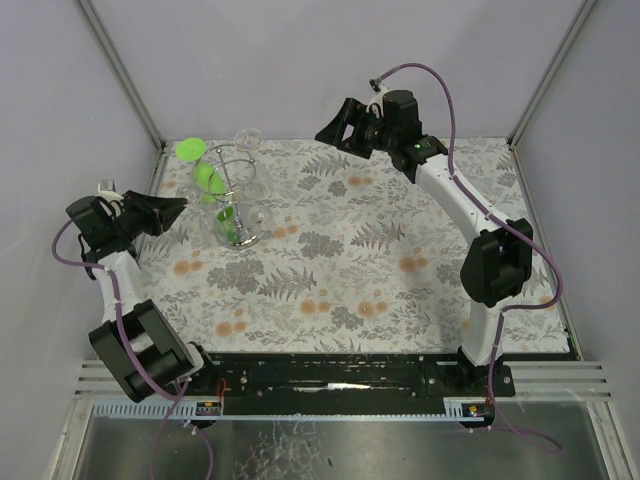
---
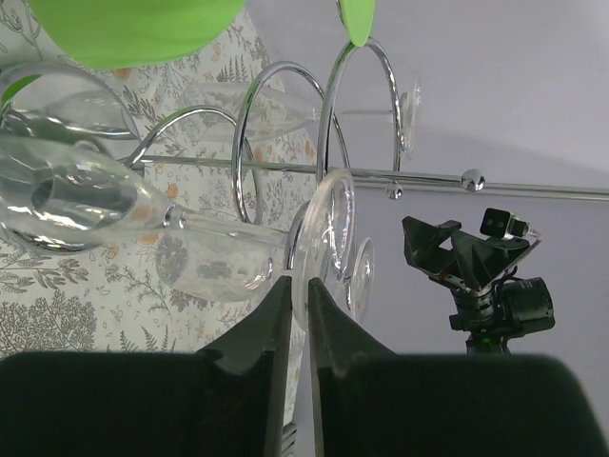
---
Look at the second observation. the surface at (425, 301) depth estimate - 104.2 cm
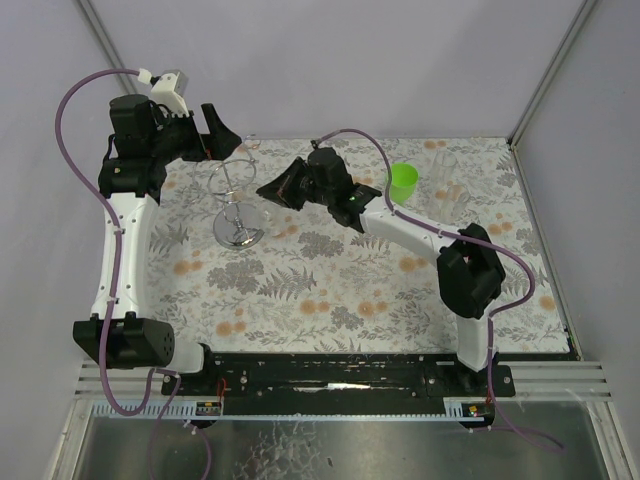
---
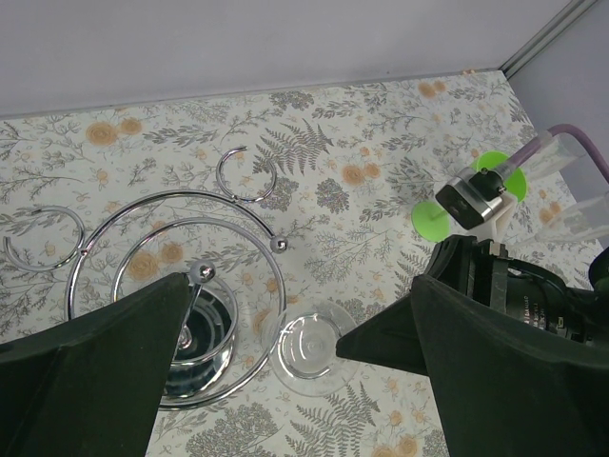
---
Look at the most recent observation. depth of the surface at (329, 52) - 61.7 cm
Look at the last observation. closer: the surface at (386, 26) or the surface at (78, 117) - the surface at (78, 117)
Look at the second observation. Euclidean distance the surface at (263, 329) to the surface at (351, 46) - 15.3 cm
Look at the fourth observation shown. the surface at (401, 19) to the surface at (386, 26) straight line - 2.5 cm
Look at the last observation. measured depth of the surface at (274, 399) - 47.3 cm
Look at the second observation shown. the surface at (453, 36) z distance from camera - 55.8 cm
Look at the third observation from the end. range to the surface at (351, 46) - 18.3 cm
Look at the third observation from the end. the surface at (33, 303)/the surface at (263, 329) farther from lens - the surface at (33, 303)
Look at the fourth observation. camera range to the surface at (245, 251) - 52.8 cm
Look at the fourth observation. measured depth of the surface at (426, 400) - 53.6 cm
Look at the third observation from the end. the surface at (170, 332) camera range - 45.1 cm
